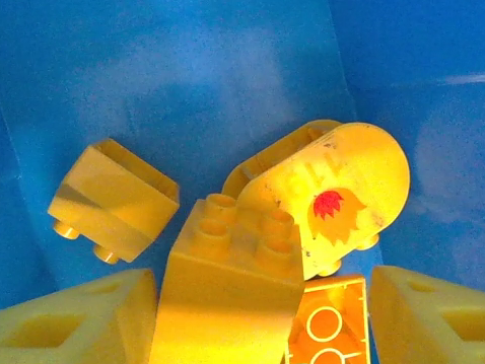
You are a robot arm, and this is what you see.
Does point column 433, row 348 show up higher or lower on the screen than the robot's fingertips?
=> Lower
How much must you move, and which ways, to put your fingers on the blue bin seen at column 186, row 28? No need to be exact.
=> 1 inch left, 2 inches up, 3 inches forward
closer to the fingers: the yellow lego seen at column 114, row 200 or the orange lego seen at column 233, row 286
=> The orange lego
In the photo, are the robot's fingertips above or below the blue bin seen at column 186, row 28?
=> Below
